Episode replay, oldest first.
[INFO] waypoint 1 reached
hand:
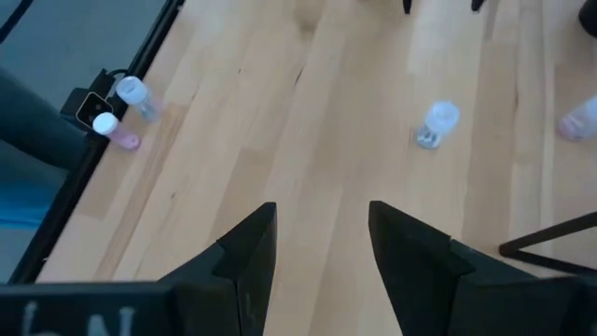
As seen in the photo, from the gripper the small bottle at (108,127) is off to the left.
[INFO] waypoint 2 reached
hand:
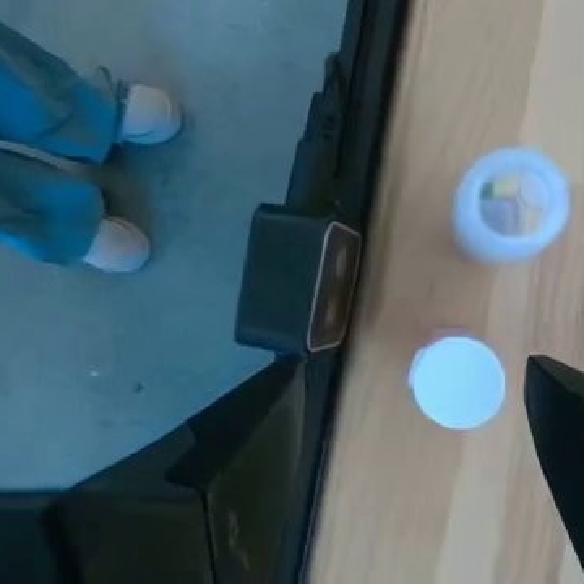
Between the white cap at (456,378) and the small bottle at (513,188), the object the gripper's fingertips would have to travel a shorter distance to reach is the white cap.
